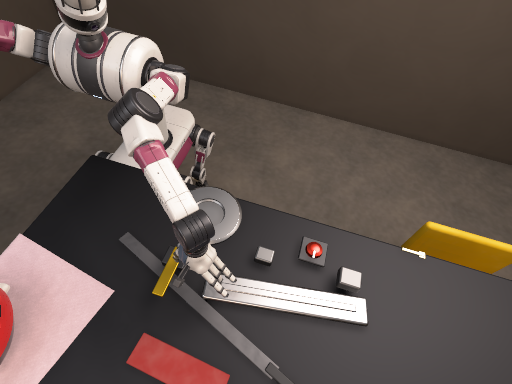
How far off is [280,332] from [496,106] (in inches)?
92.09

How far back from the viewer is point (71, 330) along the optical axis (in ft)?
2.697

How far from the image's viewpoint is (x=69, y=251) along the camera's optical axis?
95.0 centimetres

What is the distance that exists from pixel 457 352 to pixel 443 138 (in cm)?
207.5

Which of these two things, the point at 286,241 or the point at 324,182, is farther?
the point at 324,182

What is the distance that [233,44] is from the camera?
2.388m

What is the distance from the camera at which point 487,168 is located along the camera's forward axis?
2458mm

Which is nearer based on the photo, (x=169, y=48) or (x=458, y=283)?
(x=458, y=283)

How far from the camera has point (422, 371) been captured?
2.785ft

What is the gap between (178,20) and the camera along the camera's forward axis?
2.365 meters

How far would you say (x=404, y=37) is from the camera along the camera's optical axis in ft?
6.603

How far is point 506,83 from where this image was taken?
205.1 cm

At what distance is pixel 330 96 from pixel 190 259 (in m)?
2.146

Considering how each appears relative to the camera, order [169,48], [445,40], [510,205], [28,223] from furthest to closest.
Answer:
[169,48]
[510,205]
[445,40]
[28,223]

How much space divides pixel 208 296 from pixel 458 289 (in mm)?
813

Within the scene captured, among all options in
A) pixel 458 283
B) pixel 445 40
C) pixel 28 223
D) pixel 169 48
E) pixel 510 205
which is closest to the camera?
pixel 458 283

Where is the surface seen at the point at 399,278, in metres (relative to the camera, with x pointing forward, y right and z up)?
(1.006, 0.473, -0.285)

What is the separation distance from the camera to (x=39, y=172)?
201.0 cm

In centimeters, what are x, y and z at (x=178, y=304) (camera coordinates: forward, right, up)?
(88.9, -22.6, -32.8)

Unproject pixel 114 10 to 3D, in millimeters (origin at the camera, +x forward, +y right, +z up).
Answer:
(2453, -1137, 1458)

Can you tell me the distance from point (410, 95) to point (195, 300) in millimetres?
2206

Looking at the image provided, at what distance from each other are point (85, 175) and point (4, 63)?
1970 mm

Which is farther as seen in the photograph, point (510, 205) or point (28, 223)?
point (510, 205)
